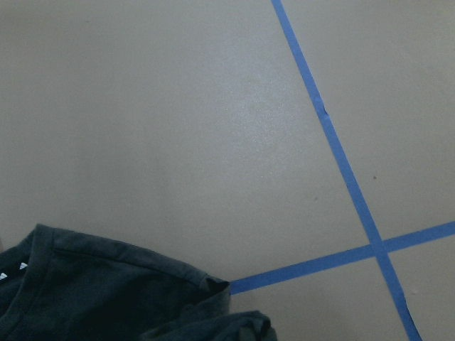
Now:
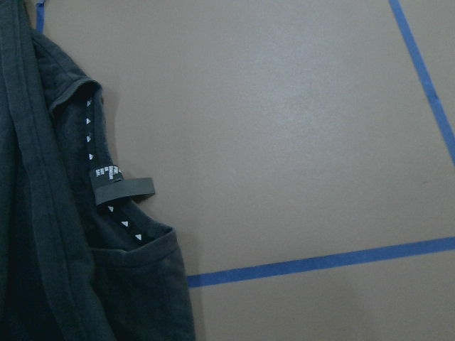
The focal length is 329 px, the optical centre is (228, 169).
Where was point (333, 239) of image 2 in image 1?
[231, 264]
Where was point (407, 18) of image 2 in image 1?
[297, 39]
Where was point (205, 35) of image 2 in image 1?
[103, 67]
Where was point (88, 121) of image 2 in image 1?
out of view
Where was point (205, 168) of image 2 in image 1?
[102, 203]
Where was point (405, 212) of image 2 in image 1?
[300, 229]
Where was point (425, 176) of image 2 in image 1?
[317, 191]
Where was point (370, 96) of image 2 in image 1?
[264, 116]
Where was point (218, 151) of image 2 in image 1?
[116, 184]
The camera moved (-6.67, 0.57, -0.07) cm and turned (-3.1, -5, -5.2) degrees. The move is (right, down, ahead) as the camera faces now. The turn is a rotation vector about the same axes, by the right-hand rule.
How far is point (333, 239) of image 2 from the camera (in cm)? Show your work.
Match in image 1: (231, 264)
Lens distortion: small
Without the rotation = (231, 264) rotated by (3.1, 5, 5.2) degrees = (252, 246)
Shift in x = 252 − 333 = -81 px
Pixels from centre = 252 − 228 = 24 px
Depth = (focal length × move right − pixels from centre × move ahead) ÷ shift = (329 × (-6.67) − 24 × (-0.07)) ÷ (-81) = (-2194.43 − (-1.68)) ÷ (-81) = -2192.75 ÷ (-81) = 27.1 cm
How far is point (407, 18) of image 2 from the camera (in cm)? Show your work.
Match in image 1: (297, 39)
Lens distortion: small
Without the rotation = (297, 39) rotated by (3.1, 5, 5.2) degrees = (343, 23)
Shift in x = 343 − 407 = -64 px
Pixels from centre = 343 − 228 = 115 px
Depth = (focal length × move right − pixels from centre × move ahead) ÷ shift = (329 × (-6.67) − 115 × (-0.07)) ÷ (-64) = (-2194.43 − (-8.05)) ÷ (-64) = -2186.38 ÷ (-64) = 34.2 cm
